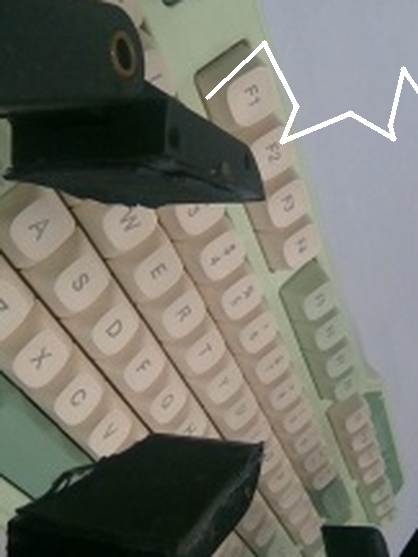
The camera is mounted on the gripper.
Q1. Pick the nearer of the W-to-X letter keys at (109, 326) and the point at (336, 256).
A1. The W-to-X letter keys at (109, 326).

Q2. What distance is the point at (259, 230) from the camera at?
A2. ~18.0 cm.

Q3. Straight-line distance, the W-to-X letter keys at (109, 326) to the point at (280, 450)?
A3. ~11.5 cm.

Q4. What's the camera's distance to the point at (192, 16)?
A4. ~13.7 cm.

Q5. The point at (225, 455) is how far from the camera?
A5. ~10.0 cm.

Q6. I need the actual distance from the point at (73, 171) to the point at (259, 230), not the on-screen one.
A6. ~10.9 cm.

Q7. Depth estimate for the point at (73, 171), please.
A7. ~7.6 cm.

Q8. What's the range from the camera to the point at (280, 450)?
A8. ~23.3 cm.

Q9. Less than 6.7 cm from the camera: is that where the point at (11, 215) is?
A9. Nope.

